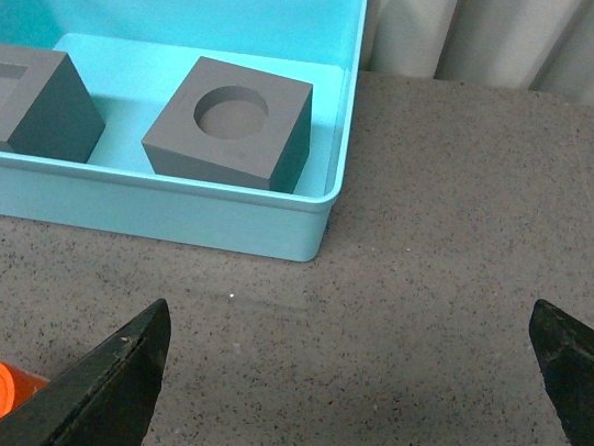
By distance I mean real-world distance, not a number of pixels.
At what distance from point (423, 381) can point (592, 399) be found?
0.722 ft

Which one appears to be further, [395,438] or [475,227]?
[475,227]

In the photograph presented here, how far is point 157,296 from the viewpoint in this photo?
12.33 inches

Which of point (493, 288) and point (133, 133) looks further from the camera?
point (133, 133)

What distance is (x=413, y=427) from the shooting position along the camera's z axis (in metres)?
0.273

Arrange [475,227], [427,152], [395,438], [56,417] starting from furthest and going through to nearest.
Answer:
[427,152] → [475,227] → [395,438] → [56,417]

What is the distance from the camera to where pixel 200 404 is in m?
0.278

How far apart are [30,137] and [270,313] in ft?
0.669

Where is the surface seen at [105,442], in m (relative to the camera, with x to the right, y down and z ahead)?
(-0.032, 0.037, 0.075)

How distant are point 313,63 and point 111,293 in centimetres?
28.8

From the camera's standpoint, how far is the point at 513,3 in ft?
1.257

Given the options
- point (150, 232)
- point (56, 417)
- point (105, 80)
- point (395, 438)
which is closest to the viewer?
point (56, 417)

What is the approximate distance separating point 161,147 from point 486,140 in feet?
0.937

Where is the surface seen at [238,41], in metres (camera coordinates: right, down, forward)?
(-0.058, -0.180, 0.429)

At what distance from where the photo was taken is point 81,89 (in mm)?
348

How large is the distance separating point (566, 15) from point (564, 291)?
23.8cm

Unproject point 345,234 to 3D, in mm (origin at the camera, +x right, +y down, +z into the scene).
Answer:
(38, 9, 341)

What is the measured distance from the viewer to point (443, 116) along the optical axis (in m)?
0.407

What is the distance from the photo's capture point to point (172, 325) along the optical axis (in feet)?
0.993

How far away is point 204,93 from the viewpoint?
307mm

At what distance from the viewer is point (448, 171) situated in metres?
0.374

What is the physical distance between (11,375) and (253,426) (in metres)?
0.136

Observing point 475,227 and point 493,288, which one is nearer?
point 493,288
